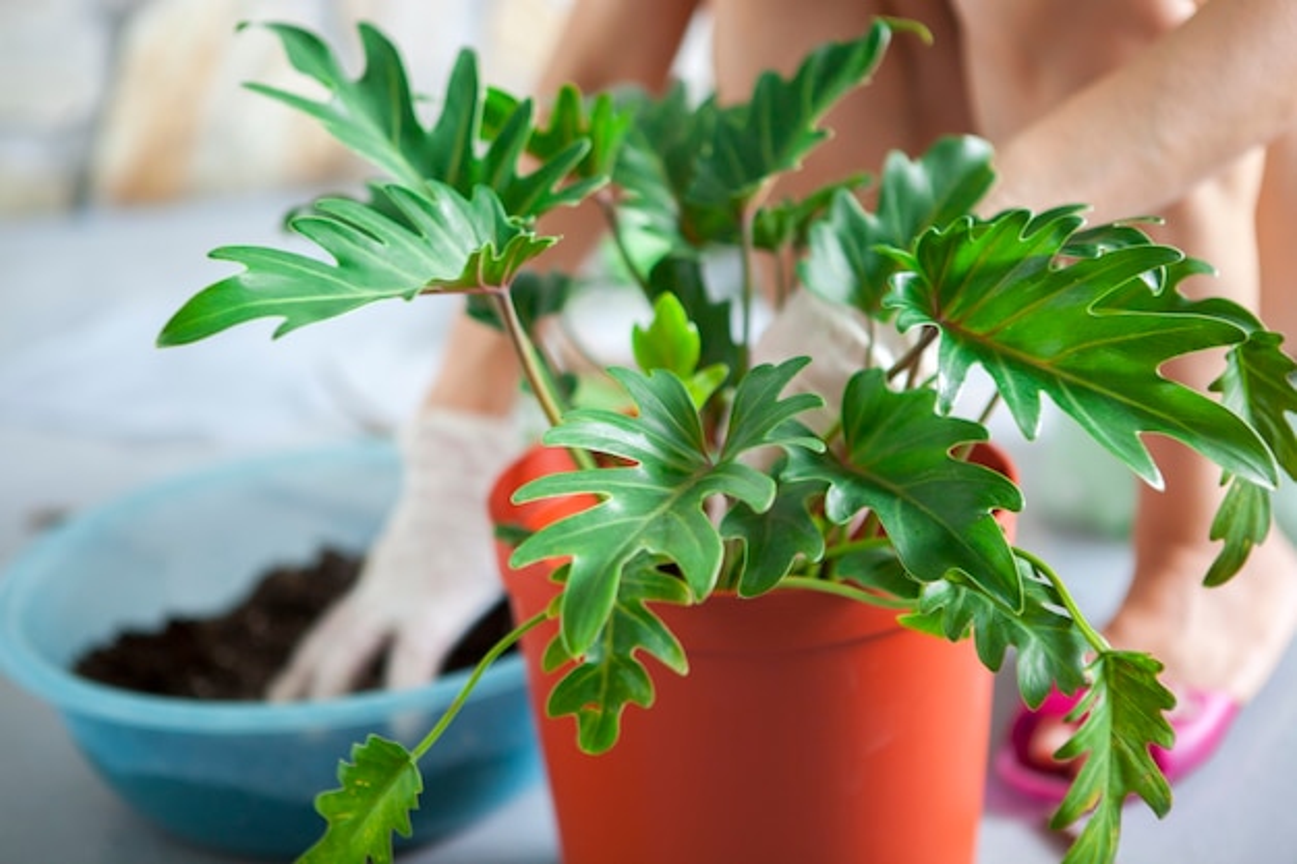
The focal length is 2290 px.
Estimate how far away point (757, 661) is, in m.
0.990
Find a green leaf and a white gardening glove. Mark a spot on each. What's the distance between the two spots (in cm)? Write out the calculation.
Green leaf: pixel (365, 262), depth ≈ 91.3 cm
White gardening glove: pixel (415, 564), depth ≈ 132.9 cm
Offset in the image plane ≈ 14.6 cm
Depth offset = 132.9 - 91.3 = 41.6 cm
Total distance = sqrt(offset in the image plane^2 + depth offset^2) = sqrt(14.6^2 + 41.6^2) = 44.1 cm
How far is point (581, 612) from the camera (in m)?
0.858
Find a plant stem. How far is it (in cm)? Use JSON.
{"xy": [533, 367], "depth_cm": 100.2}
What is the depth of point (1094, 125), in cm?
108.4
